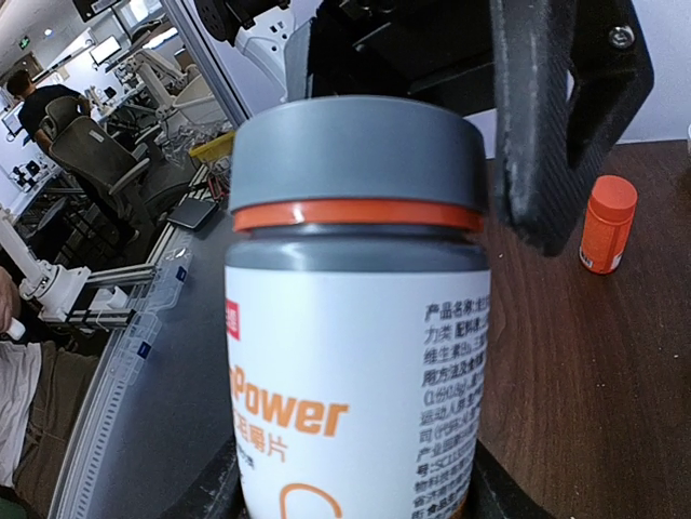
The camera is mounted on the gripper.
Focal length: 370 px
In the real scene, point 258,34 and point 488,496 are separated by 39.6cm, point to point.
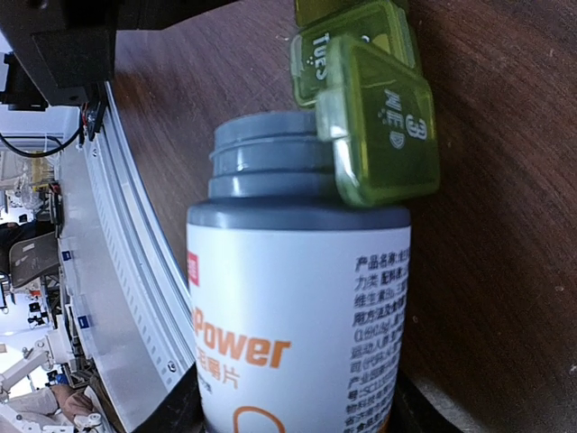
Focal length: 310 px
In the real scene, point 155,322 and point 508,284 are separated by 25.5cm, point to point.
